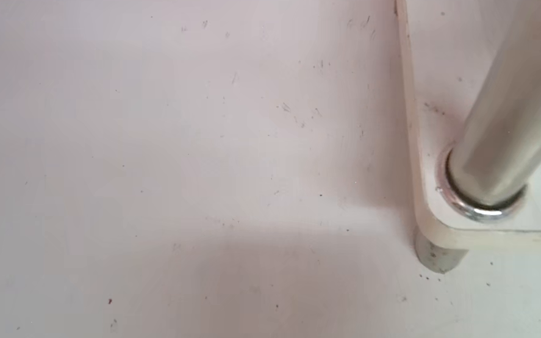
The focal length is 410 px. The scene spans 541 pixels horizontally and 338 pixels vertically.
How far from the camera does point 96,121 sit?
0.247 m

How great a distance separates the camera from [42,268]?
0.685 feet

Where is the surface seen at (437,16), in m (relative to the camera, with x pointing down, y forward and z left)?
(-0.063, 0.169, -0.074)

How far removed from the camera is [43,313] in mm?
199

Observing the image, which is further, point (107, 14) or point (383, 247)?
point (107, 14)

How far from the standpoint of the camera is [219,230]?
0.676ft

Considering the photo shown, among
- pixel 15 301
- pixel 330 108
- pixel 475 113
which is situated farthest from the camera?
pixel 330 108

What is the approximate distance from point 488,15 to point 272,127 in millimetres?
122

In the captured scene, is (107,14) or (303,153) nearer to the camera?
(303,153)

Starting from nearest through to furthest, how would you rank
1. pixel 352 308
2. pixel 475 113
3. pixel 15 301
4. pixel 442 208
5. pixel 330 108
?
pixel 475 113 → pixel 442 208 → pixel 352 308 → pixel 15 301 → pixel 330 108

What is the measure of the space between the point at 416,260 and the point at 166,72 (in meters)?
0.178

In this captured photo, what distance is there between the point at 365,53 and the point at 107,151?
0.518 feet

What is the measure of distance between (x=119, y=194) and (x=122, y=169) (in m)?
0.014

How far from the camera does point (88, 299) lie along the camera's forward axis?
0.651 feet

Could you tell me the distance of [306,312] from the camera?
0.182 metres

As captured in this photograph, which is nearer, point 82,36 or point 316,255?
point 316,255

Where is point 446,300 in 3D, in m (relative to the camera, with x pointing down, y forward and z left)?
(0.056, 0.175, -0.080)

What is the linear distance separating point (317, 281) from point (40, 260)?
0.129 metres

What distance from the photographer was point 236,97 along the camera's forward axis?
9.61 inches

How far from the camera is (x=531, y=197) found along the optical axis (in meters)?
0.126

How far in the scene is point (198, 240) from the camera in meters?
0.205

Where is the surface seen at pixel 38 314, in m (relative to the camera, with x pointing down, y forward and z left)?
(0.059, 0.198, 0.098)

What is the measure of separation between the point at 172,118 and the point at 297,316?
125 mm
